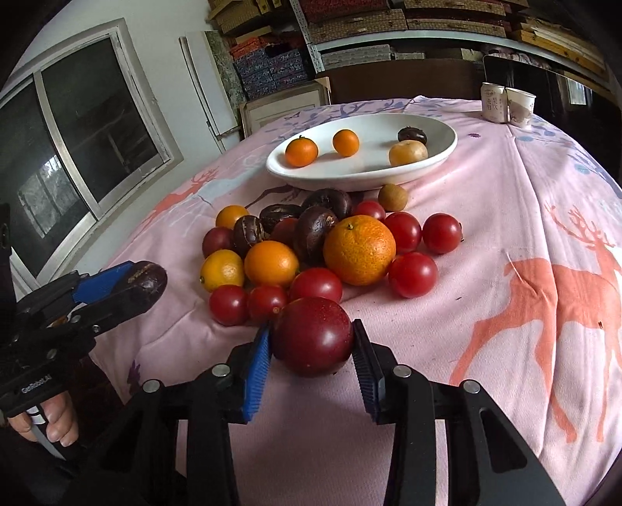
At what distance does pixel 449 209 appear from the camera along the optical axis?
0.617 ft

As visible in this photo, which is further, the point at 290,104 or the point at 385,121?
the point at 290,104

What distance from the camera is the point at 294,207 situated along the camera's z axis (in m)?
0.221

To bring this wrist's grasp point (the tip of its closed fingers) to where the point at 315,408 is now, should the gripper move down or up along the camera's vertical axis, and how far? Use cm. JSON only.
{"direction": "down", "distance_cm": 3.4}

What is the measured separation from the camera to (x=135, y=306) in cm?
11.2

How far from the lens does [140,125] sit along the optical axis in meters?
0.948

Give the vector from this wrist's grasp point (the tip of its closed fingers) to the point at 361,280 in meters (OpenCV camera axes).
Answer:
(0.028, -0.028, 0.012)

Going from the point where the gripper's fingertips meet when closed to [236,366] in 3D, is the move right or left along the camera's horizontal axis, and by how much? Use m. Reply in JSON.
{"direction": "left", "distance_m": 0.030}

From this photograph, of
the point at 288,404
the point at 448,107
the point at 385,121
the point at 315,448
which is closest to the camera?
the point at 315,448

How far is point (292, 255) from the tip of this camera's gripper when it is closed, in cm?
5.8

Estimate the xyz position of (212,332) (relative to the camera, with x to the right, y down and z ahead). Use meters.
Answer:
(-0.072, 0.048, 0.157)

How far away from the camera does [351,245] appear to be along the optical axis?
138 millimetres

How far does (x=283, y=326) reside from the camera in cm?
10.8

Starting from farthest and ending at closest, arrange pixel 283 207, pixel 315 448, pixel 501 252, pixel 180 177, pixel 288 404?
pixel 180 177 → pixel 283 207 → pixel 501 252 → pixel 288 404 → pixel 315 448

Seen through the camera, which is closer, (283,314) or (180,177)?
(283,314)

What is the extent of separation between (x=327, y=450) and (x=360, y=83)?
4.714 ft

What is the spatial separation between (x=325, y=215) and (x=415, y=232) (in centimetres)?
6.4

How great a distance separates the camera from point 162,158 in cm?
113.5

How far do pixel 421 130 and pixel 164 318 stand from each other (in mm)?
374

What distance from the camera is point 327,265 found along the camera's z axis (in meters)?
0.150

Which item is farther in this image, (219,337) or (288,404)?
(219,337)

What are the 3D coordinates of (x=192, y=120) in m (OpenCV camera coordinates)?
(-0.744, -0.897, 1.144)

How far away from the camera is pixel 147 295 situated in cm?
11.9

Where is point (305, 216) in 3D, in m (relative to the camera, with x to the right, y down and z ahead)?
(-0.005, -0.034, 0.166)

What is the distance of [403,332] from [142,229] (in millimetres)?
430

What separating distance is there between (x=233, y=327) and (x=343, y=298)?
0.257 ft

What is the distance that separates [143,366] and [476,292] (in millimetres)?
240
